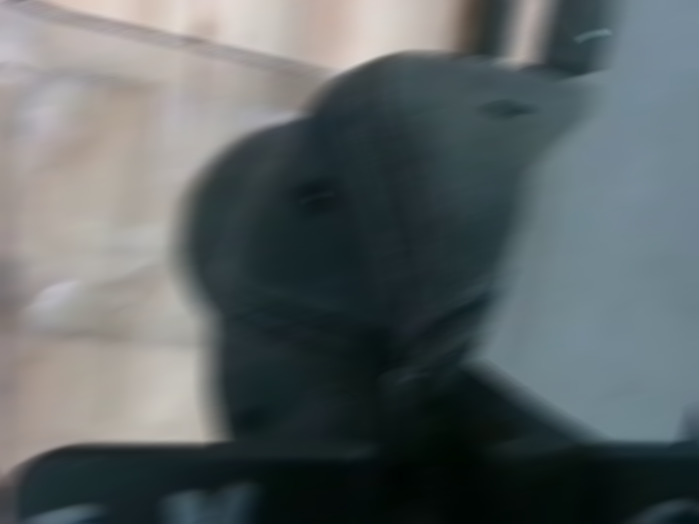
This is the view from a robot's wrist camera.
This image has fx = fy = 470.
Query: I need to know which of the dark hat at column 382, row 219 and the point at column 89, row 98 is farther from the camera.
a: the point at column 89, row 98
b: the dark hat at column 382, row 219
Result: a
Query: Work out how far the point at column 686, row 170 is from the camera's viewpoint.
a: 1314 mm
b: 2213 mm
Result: a
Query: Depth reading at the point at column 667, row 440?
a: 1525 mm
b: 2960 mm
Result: a
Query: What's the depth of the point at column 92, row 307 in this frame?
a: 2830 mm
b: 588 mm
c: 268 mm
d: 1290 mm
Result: c
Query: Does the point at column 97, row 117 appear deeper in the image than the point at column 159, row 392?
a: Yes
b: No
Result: b
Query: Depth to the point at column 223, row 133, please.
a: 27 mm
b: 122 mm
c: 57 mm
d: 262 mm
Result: d
